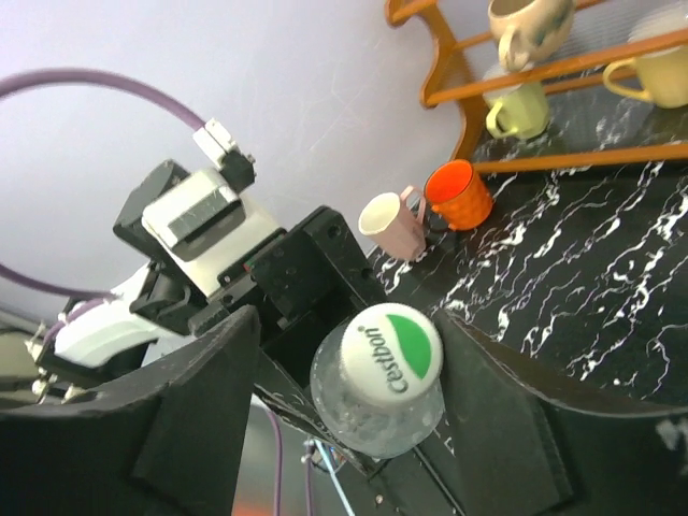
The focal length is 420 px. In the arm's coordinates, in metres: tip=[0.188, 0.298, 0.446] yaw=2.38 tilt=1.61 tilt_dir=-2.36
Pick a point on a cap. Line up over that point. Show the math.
Cap: at (390, 341)
Spot straight below the gripper: below the image
Offset right in the image ≈ 0.019 m
Offset up in the image ≈ -0.017 m (as if seen from straight overhead; perspective puts the point's pixel above the landing spot)
Image right, in the arm's axes = (cos(yaw), sin(yaw)) = (cos(2.38), sin(2.38)) = (-0.724, 0.690)
Image up, in the arm's axes = (-sin(yaw), cos(yaw)) = (-0.690, -0.724)
Move = offset right × image right + offset up × image up = 0.019 × (-0.724, 0.690) + (-0.017) × (-0.690, -0.724) = (-0.002, 0.025) m
Target = tip + move = (0.188, 0.298) + (-0.002, 0.025) = (0.186, 0.323) m
Distance to move = √((-0.002)² + 0.025²) = 0.025 m
Already lined up (within 0.02 m)? 0.025 ≥ 0.02, so no
